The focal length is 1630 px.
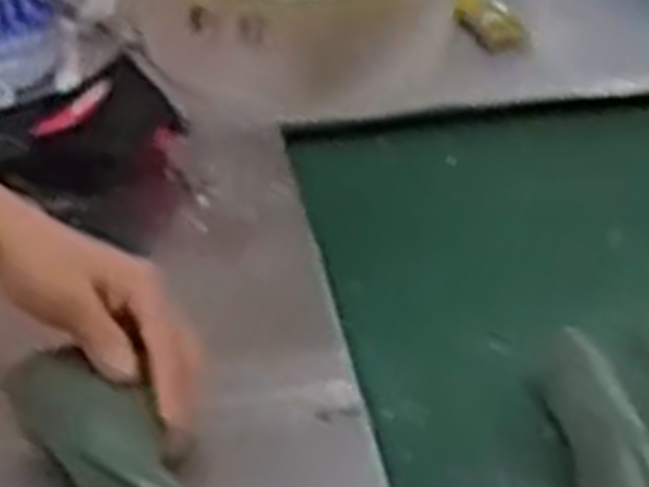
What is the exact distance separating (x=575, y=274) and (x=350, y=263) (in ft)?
0.500

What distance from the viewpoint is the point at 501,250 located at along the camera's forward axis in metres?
1.111

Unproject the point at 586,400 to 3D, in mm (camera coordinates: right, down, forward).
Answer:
(149, 89, 924)

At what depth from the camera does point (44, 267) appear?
897 mm

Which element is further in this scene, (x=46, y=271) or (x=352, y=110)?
(x=352, y=110)

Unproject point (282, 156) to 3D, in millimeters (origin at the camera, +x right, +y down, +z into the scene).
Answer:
(-30, -63, 1170)

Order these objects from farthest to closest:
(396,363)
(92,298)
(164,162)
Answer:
(164,162), (396,363), (92,298)

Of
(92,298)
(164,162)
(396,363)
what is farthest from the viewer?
(164,162)

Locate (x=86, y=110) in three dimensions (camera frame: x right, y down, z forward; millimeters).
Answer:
(-163, -91, 1118)

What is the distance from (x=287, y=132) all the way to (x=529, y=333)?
261 millimetres

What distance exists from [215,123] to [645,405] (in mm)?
400

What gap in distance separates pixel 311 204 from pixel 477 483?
0.268 metres

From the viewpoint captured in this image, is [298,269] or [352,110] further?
[352,110]

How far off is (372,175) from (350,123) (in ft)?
0.183

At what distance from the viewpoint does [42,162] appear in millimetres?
1105

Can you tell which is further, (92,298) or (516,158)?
(516,158)

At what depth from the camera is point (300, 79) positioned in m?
1.154

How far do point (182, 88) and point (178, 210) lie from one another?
157 mm

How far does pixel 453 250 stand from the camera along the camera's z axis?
43.53 inches

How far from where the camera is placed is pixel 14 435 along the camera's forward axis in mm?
916

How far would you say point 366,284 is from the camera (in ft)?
3.507

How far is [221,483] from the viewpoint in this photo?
90.0 centimetres

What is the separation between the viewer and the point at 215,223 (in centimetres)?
109.9
